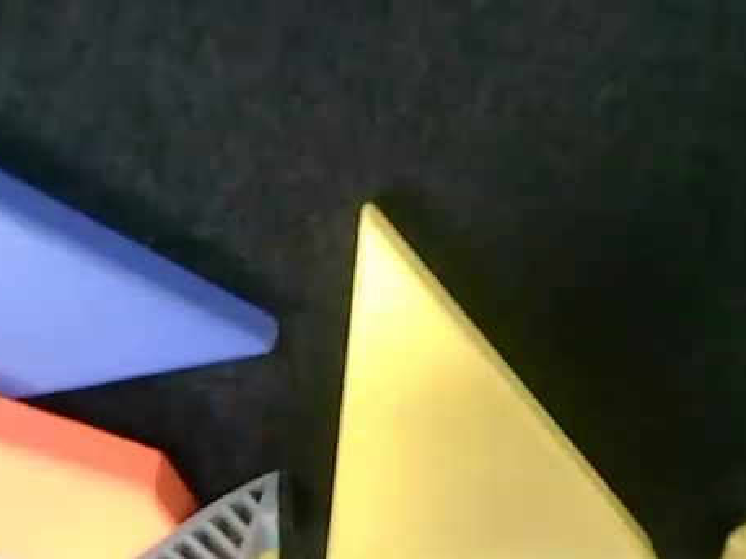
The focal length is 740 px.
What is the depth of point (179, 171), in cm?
8.6
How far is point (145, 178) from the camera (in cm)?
8.7
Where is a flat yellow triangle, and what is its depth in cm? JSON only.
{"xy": [447, 488], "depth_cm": 10.5}
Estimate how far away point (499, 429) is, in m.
0.099
